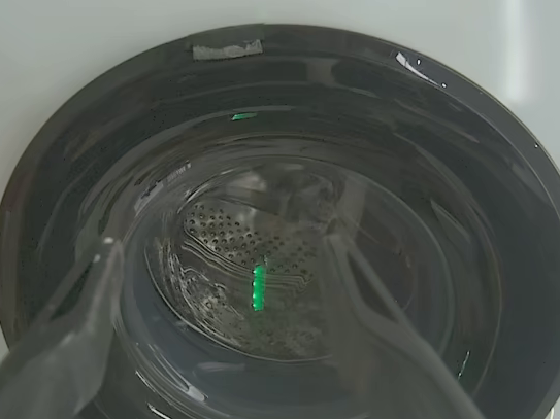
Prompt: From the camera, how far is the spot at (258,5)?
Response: 365 mm.

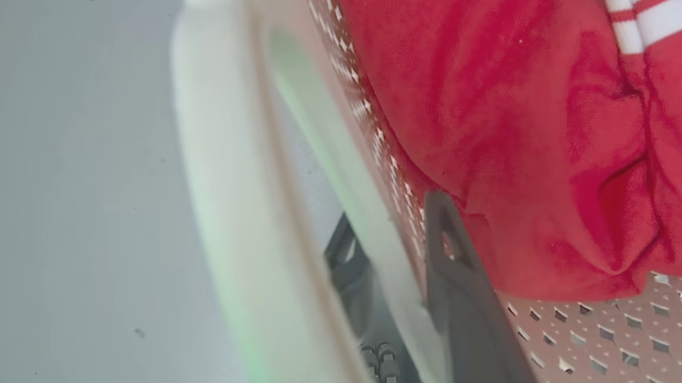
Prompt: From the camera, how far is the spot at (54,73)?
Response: 515 mm.

